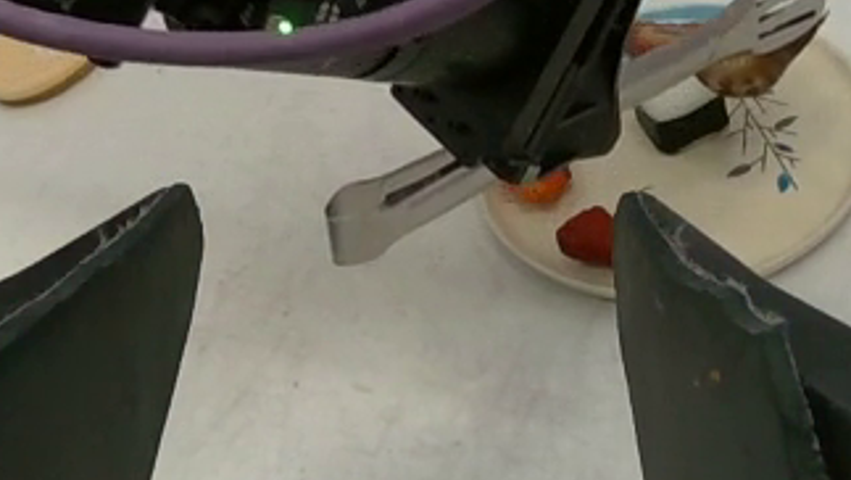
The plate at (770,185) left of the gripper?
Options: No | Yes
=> No
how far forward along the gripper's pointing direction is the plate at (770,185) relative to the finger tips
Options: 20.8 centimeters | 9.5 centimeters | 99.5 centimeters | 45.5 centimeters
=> 20.8 centimeters
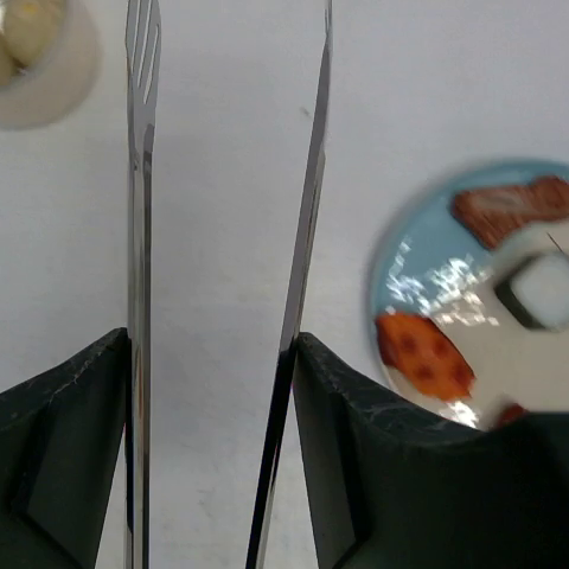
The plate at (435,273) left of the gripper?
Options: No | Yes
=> No
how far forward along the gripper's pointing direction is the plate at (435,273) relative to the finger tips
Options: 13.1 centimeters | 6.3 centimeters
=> 13.1 centimeters
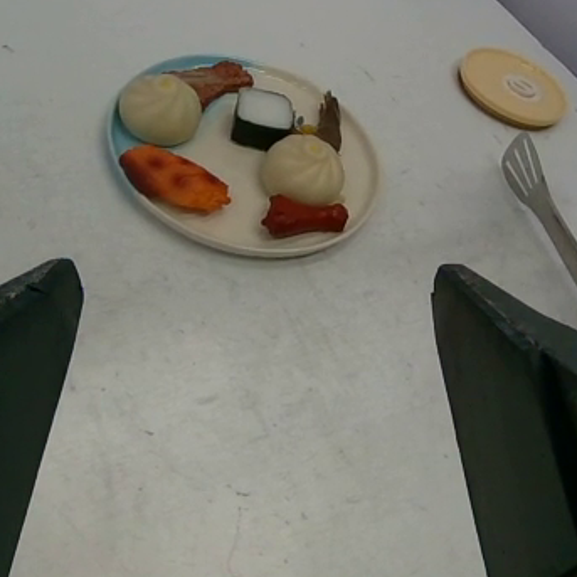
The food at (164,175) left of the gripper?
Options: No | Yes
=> Yes
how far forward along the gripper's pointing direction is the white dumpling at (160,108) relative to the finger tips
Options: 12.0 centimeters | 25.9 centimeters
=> 25.9 centimeters
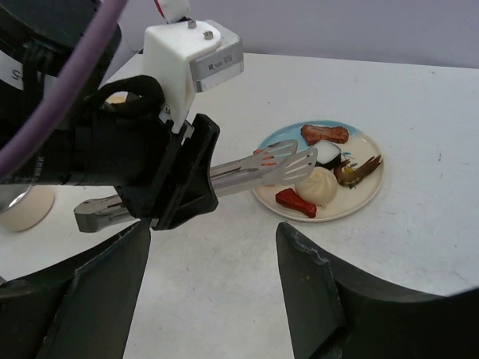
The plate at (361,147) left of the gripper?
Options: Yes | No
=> No
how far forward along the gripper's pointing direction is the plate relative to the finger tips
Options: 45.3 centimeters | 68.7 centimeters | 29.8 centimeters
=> 29.8 centimeters
